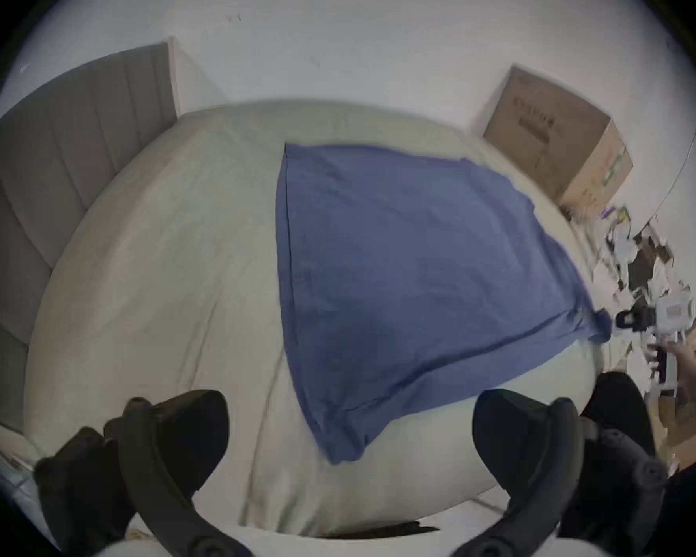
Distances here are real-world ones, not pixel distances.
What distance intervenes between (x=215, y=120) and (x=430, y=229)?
0.733 metres

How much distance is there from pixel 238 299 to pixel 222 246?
83mm

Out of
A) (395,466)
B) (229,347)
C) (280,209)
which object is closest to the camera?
(395,466)

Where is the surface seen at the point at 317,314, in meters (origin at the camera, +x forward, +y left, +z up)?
(0.224, 0.031, -0.037)

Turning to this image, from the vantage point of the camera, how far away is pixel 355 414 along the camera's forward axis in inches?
6.69

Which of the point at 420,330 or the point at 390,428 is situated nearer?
the point at 390,428

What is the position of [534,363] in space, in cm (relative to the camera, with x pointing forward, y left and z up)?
(22.3, -25.7, -11.5)

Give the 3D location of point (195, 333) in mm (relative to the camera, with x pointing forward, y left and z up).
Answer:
(190, 155, -55)

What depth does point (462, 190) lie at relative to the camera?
438 millimetres

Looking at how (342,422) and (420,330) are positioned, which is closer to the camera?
(342,422)

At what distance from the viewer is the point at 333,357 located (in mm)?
201

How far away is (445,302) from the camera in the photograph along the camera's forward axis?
0.260m

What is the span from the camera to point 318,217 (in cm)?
30.3

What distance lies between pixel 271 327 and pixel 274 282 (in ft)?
0.176

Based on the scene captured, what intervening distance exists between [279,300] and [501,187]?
66.3 centimetres

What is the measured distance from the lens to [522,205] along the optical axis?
49.5 cm

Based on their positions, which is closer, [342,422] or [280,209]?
[342,422]

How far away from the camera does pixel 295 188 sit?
13.15 inches

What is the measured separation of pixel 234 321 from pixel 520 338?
0.357 metres

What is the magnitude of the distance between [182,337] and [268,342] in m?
0.095

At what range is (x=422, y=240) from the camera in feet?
1.026

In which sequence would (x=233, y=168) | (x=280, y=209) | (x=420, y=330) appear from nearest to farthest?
(x=420, y=330)
(x=280, y=209)
(x=233, y=168)

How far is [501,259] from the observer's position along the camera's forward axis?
326 mm
